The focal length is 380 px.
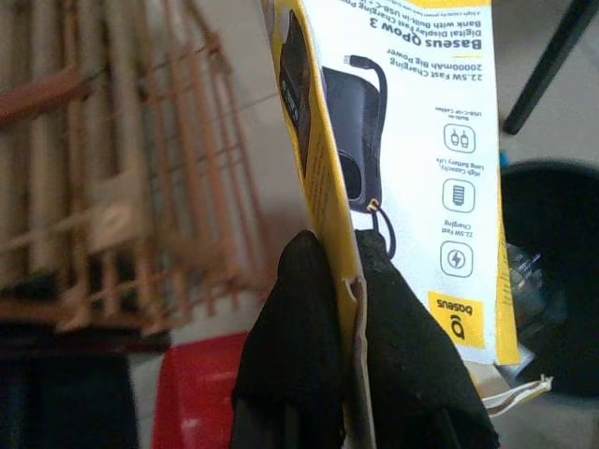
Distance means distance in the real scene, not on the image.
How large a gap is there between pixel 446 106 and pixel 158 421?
2.202ft

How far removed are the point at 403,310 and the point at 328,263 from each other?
25 millimetres

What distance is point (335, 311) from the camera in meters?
0.070

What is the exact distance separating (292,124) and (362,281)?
67mm

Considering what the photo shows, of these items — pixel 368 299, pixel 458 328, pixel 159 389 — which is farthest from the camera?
pixel 159 389

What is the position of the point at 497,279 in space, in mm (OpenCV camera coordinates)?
(61, 17, 116)

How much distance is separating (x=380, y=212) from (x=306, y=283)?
2.03 inches

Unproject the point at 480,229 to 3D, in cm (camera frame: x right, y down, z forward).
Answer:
(5.7, 0.1, 11.9)

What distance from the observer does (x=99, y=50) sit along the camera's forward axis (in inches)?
12.41

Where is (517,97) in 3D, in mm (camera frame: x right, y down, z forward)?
(400, -235, 694)

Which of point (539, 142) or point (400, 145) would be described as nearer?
point (400, 145)

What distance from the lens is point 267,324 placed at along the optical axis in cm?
6.5

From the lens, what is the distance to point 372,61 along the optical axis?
12.6 centimetres

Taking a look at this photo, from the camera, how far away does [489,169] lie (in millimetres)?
124

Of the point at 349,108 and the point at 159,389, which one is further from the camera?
the point at 159,389

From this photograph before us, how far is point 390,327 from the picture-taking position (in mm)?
61

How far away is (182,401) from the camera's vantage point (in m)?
0.657

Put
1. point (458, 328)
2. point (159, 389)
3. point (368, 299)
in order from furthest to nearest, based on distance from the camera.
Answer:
point (159, 389)
point (458, 328)
point (368, 299)

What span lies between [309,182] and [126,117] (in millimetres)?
226

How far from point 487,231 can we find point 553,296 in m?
0.527

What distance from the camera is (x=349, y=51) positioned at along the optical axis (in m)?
0.123

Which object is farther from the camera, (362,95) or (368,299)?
(362,95)

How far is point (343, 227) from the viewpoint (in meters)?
0.078
